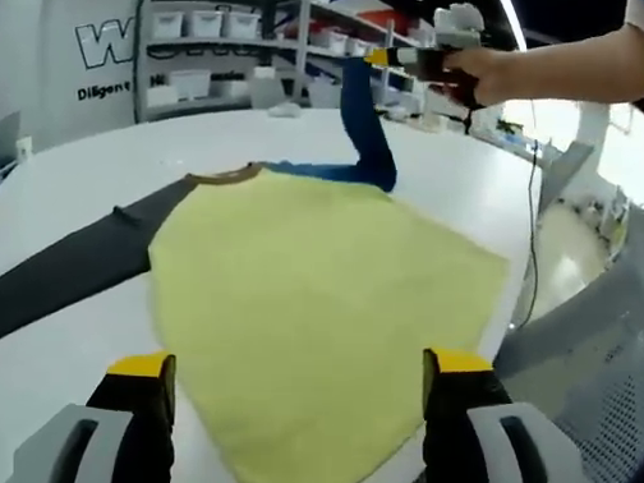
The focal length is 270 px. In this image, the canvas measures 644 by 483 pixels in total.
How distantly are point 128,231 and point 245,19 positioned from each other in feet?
7.764

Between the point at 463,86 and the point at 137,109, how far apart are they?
8.805 feet

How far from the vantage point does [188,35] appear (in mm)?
1512

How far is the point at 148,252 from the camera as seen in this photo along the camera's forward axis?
9.06 inches

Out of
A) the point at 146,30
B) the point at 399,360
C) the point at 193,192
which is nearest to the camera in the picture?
the point at 399,360

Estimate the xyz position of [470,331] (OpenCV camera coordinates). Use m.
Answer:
(0.136, 0.082, 0.209)

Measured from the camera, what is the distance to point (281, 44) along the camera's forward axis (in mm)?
1991

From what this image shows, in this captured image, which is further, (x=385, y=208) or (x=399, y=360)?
(x=385, y=208)

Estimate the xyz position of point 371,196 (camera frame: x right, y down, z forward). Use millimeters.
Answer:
(76, -69, 411)

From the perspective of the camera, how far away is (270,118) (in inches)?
37.65

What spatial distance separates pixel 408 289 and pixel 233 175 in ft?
1.018

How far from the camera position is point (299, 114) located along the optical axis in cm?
103.5

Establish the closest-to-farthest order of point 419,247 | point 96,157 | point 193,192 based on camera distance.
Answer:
1. point 419,247
2. point 193,192
3. point 96,157

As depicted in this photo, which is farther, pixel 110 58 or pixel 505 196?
pixel 110 58

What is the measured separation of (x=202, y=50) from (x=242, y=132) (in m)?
2.275

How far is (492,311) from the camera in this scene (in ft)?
0.766

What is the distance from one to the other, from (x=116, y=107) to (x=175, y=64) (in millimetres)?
714

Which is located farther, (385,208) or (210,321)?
(385,208)

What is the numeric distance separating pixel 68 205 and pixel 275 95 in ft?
7.414

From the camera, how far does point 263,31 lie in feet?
7.692

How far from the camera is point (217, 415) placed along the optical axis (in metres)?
0.129

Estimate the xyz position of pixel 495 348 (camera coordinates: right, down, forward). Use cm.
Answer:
(15.7, 9.6, 19.4)

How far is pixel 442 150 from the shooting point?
885 millimetres
